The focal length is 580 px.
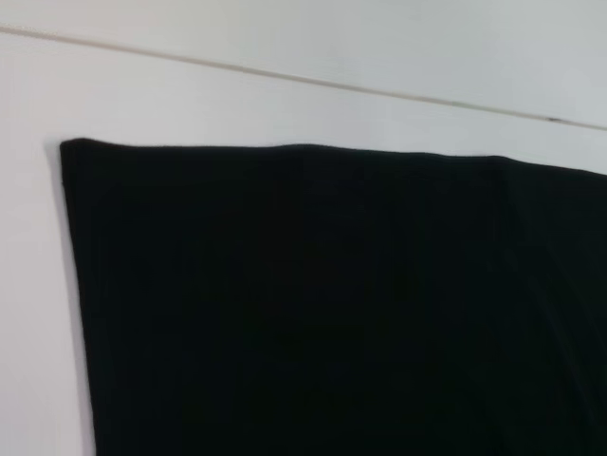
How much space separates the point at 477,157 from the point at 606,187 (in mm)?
133

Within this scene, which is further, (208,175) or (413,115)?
(413,115)

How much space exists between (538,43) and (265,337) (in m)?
0.393

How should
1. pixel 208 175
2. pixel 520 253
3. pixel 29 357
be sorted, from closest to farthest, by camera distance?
pixel 29 357 < pixel 208 175 < pixel 520 253

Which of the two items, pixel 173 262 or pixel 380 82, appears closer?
pixel 173 262

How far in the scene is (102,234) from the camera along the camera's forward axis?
238 millimetres

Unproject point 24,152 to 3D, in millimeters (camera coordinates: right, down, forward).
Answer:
(-112, -32, 240)

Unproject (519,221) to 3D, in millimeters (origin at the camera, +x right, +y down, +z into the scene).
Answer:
(145, -6, 379)

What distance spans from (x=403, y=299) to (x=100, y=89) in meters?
0.181

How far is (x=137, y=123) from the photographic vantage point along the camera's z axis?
0.272 metres

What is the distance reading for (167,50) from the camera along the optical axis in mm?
300

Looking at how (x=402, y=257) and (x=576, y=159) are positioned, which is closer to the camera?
(x=402, y=257)

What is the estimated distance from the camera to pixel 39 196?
236mm

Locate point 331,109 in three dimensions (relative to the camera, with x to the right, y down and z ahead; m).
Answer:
(0.020, -0.071, 0.341)

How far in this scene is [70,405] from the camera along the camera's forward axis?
20.8 centimetres

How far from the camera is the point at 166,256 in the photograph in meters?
0.247

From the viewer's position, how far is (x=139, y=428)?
0.212 meters

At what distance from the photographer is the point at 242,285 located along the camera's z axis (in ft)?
0.848

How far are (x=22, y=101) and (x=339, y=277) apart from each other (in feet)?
0.537

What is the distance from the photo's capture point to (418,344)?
0.962 ft

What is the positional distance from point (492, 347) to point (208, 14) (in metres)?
0.242

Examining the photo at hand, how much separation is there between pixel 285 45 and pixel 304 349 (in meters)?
0.185

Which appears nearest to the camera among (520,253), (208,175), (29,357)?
(29,357)
